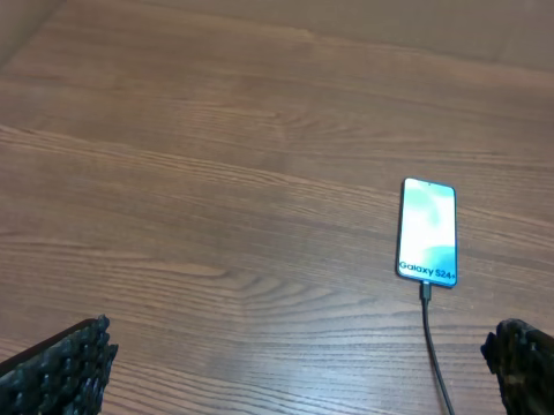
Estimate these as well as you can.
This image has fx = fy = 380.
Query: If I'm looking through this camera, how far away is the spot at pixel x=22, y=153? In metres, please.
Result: About 0.54 metres
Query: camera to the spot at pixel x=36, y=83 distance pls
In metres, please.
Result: About 0.62 metres
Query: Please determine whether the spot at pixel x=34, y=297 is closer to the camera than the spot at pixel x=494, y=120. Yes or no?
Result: Yes
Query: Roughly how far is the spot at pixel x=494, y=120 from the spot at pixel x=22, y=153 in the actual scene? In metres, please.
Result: About 0.75 metres
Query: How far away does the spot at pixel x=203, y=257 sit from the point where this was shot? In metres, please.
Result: About 0.46 metres
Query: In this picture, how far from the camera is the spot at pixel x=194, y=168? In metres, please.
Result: About 0.54 metres
